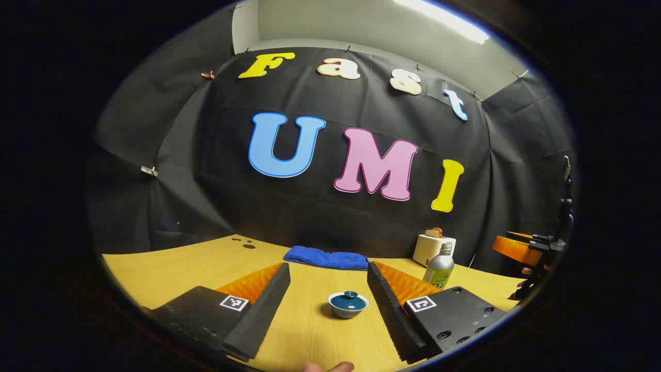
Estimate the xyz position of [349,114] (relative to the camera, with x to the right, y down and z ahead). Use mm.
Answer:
(76, -415, 737)

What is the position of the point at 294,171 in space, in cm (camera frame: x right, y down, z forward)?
(-17.2, -9.0, 70.9)

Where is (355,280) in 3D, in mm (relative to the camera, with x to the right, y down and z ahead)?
(71, 341, 479)

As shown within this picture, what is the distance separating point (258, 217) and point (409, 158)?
799 mm

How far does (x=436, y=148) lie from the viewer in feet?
2.537

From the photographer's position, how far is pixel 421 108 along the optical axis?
2.543 feet

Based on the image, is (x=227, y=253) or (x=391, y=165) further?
(x=391, y=165)

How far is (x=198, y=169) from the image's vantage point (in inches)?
23.38

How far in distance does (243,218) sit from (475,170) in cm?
140.3

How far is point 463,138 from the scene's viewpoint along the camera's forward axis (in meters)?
0.785

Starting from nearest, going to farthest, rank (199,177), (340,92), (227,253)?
1. (227,253)
2. (199,177)
3. (340,92)

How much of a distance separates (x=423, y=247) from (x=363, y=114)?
2.674 ft

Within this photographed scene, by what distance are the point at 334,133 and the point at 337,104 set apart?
0.603 ft

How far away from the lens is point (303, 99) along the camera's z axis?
709 mm

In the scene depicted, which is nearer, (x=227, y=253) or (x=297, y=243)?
(x=227, y=253)

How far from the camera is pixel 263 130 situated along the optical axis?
0.670 metres

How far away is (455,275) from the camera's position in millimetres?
484

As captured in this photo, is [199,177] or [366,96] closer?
[199,177]

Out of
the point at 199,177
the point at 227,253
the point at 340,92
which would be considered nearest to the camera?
the point at 227,253

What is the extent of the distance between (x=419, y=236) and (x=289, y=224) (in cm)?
67.0

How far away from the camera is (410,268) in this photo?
2.084ft

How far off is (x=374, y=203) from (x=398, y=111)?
0.575 m

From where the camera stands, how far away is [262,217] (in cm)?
72.3
